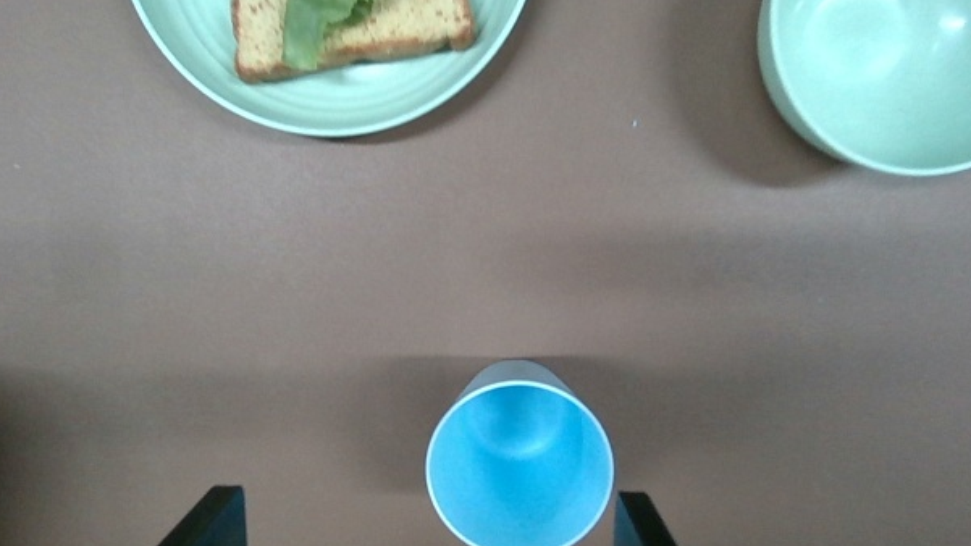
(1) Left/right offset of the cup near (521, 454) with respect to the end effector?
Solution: right by 37 millimetres
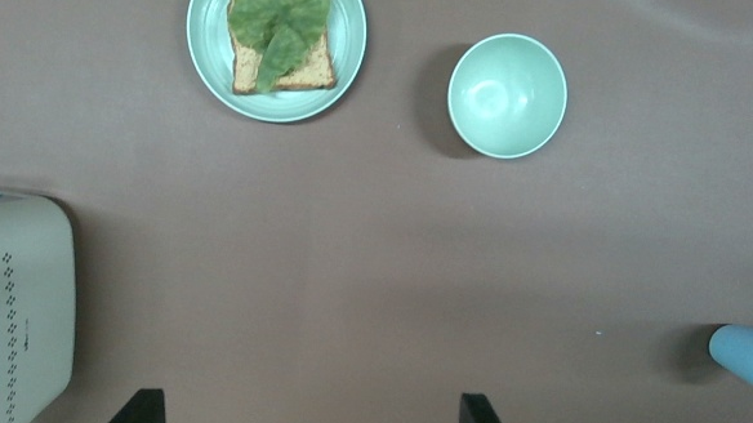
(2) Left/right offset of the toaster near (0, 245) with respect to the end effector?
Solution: left by 298 millimetres
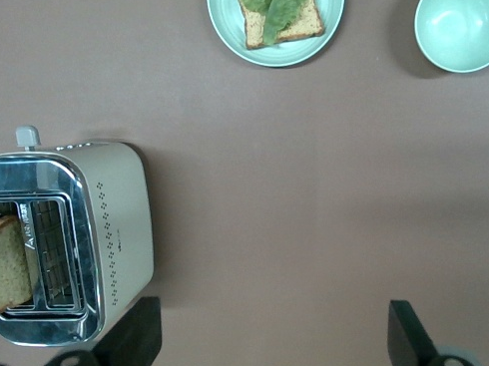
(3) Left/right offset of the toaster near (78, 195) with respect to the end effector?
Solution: left by 252 millimetres
